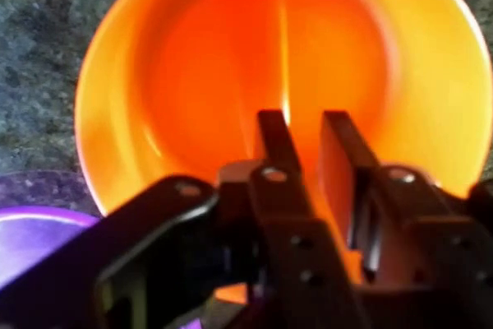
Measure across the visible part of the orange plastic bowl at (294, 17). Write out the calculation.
Actual size ≈ 11.2 cm
Edges: (81, 70), (487, 51)
Size in pixels = √((487 − 81)² + (70 − 51)²) = 406 px
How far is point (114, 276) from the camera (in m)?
0.096
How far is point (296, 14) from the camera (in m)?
0.199
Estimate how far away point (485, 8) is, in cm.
29.2
